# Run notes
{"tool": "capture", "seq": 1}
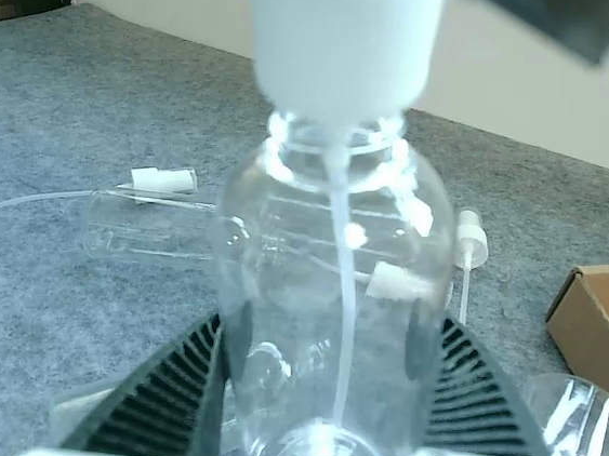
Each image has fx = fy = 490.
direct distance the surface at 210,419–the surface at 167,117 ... 14.8 in
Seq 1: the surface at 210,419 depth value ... 3.7 in
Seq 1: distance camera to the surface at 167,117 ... 16.9 in
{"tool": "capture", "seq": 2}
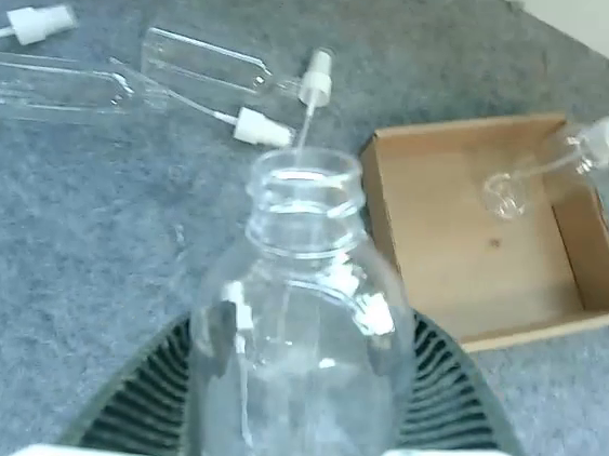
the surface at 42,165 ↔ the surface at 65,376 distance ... 5.5 in
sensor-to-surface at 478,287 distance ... 13.9 in
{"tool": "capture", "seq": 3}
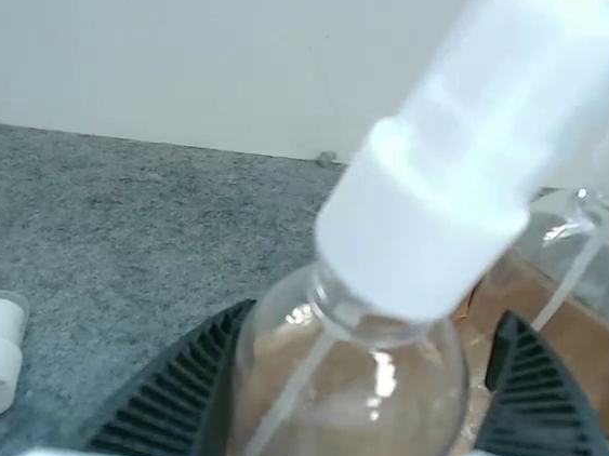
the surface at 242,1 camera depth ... 10.2 in
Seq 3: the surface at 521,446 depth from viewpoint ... 3.1 in
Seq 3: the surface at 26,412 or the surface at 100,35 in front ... the surface at 26,412
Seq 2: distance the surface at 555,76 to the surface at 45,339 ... 17.4 in
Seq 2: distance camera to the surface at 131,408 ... 3.5 in
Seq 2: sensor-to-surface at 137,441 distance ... 3.3 in
